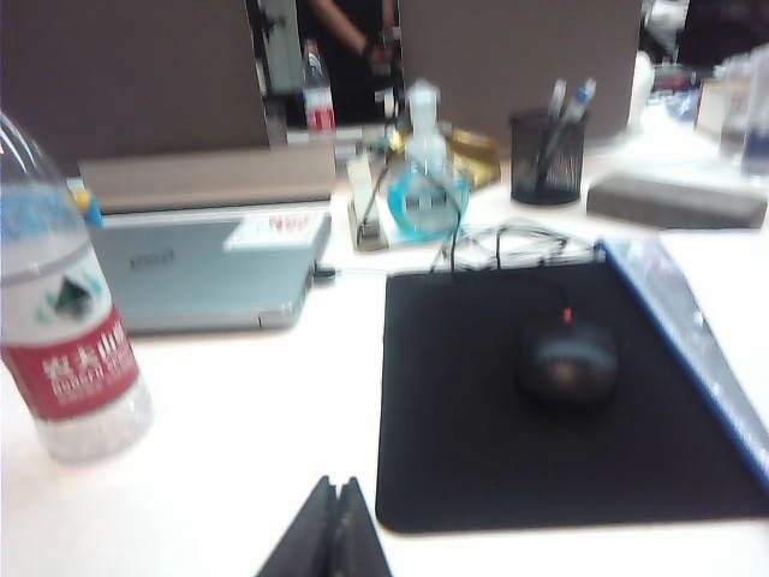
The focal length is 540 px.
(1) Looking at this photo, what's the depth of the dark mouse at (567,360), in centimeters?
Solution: The depth is 32.6 centimeters.
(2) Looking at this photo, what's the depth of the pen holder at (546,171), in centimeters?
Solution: The depth is 62.2 centimeters.
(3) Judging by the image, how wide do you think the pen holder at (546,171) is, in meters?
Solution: The pen holder at (546,171): about 0.078 meters.
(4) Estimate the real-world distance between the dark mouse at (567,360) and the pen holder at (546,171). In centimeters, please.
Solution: Close to 35.1 centimeters.
